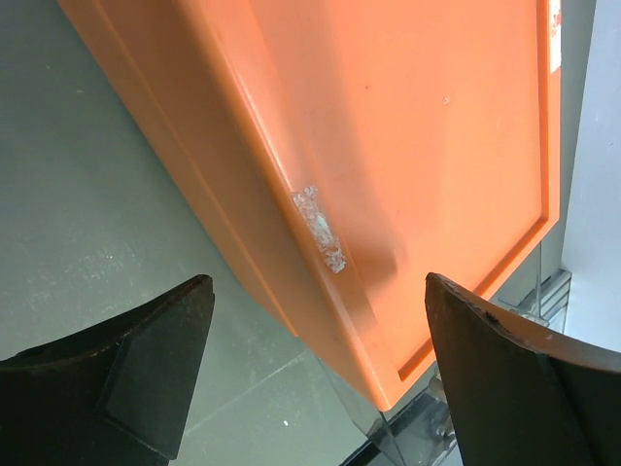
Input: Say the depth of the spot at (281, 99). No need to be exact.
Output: Around 10 centimetres.
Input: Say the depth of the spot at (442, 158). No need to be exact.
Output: Around 15 centimetres.
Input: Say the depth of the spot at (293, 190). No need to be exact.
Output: Around 11 centimetres.
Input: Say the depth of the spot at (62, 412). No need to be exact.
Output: Around 7 centimetres.
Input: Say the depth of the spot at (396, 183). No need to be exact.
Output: Around 14 centimetres.
